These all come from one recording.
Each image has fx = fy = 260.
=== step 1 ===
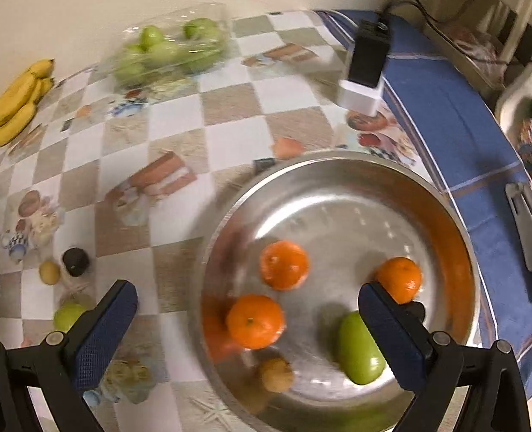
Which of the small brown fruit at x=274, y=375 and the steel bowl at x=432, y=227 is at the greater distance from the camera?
The steel bowl
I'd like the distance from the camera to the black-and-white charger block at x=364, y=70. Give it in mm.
228mm
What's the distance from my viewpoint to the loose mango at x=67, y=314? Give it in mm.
165mm
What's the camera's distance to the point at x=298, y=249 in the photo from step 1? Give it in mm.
189mm
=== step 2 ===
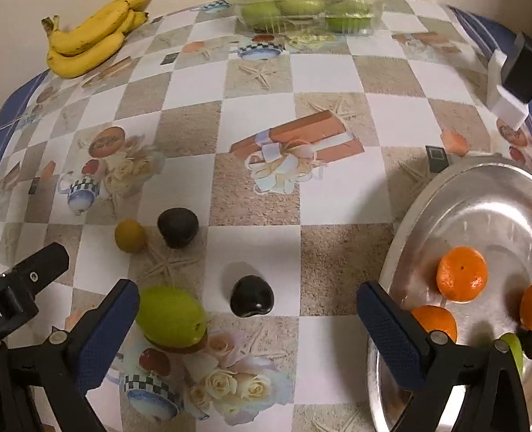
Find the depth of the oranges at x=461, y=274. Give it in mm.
125mm
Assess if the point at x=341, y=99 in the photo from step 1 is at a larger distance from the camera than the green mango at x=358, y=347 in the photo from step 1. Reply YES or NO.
YES
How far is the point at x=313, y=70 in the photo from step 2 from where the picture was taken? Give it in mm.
225mm
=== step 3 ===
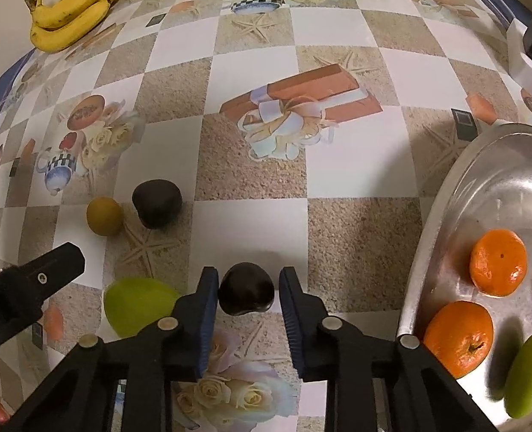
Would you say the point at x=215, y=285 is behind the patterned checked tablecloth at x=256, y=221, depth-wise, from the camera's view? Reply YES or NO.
NO
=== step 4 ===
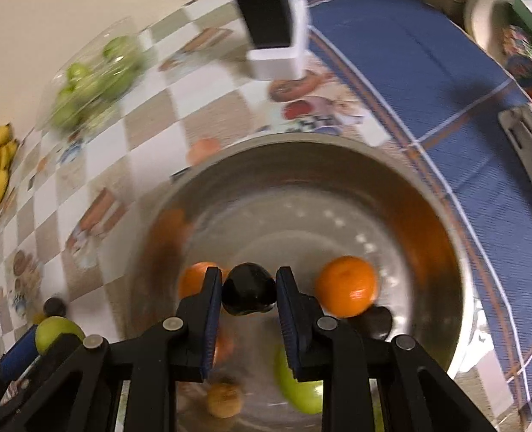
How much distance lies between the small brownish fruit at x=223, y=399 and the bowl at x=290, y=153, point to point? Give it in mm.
175mm
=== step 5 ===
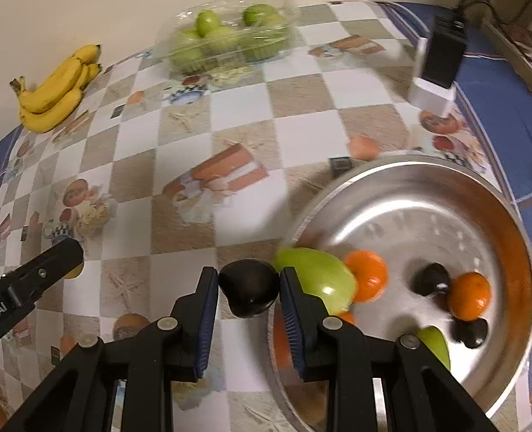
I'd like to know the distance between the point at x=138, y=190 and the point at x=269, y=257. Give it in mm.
158mm
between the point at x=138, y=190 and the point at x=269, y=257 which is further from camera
The point at x=138, y=190
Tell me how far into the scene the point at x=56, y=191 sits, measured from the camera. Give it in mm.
286mm
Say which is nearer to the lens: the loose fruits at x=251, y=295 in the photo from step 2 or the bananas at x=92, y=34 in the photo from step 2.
The loose fruits
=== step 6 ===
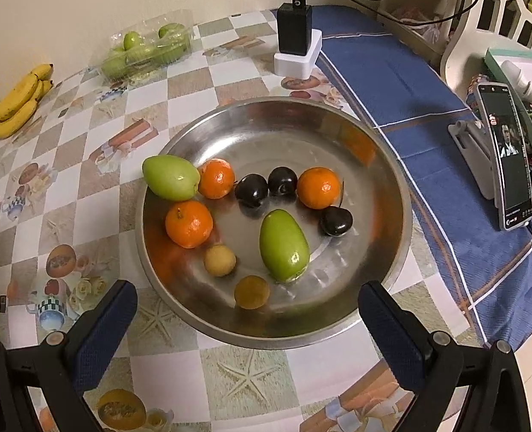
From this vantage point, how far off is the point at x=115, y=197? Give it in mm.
255mm
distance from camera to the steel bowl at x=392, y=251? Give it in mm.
186mm
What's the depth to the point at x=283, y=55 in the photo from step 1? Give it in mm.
314mm
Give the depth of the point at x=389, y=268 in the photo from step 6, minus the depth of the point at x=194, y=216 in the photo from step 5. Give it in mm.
-56mm
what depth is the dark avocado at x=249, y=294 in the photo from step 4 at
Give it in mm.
117mm
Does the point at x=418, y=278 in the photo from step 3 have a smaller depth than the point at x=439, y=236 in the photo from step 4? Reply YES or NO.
YES
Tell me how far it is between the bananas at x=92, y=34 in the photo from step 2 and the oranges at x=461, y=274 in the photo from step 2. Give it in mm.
514mm
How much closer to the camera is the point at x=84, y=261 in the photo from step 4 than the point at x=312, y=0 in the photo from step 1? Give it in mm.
128mm
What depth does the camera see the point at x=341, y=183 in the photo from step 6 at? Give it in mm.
242mm
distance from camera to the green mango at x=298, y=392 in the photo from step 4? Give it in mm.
124mm
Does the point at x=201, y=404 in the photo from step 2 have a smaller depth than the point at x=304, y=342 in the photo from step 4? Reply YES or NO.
NO
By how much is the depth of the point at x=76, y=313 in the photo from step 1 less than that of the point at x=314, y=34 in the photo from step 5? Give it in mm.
131mm
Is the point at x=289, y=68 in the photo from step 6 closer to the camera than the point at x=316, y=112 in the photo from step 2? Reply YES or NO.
NO
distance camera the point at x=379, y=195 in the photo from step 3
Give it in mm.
137mm
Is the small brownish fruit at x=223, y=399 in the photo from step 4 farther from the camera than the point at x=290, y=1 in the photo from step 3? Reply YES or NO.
NO
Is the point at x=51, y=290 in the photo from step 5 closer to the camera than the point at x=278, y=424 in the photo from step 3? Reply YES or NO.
NO
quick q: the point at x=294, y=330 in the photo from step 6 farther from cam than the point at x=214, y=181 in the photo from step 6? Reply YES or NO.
NO
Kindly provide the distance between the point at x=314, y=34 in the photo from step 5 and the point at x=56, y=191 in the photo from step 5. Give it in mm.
432mm
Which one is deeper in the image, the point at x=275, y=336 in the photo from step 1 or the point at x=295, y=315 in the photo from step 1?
The point at x=295, y=315 in the photo from step 1
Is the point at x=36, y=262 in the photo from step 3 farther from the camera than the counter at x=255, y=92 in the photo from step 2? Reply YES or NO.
NO
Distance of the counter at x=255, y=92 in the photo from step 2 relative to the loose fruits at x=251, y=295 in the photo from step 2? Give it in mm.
178mm
